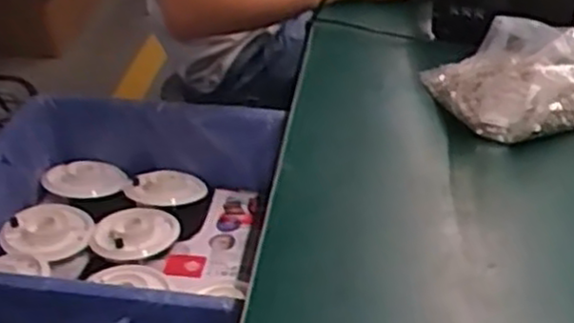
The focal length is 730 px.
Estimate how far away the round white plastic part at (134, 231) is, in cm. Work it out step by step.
Edge pixels: (91, 235), (180, 235)
Actual span ≈ 12.9 cm
Span in the image = 180 - 91 = 89 px
Distance = focal length * actual span / span in the image = 730 * 12.9 / 89 = 105.8 cm
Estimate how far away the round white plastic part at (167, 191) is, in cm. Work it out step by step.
Edge pixels: (124, 190), (209, 190)
Actual span ≈ 13.1 cm
Span in the image = 209 - 124 = 85 px
Distance = focal length * actual span / span in the image = 730 * 13.1 / 85 = 112.5 cm
